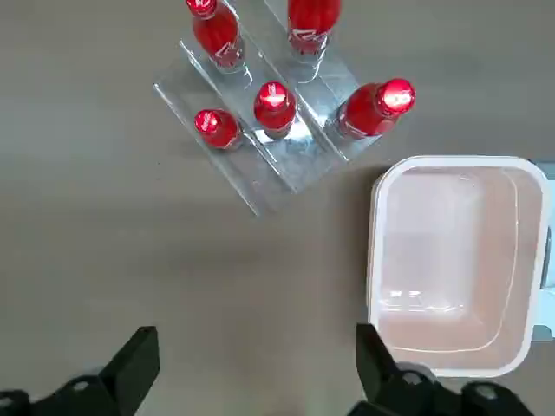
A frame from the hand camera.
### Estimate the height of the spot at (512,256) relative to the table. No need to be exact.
approximately 96 mm

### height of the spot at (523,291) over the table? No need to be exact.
approximately 120 mm

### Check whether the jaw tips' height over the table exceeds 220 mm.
yes

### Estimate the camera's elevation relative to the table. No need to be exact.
approximately 602 mm

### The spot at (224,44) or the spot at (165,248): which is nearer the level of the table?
the spot at (165,248)

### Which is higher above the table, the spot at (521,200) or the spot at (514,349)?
the spot at (514,349)

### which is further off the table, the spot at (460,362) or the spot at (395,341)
the spot at (460,362)

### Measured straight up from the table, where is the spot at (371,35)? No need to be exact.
approximately 0 mm

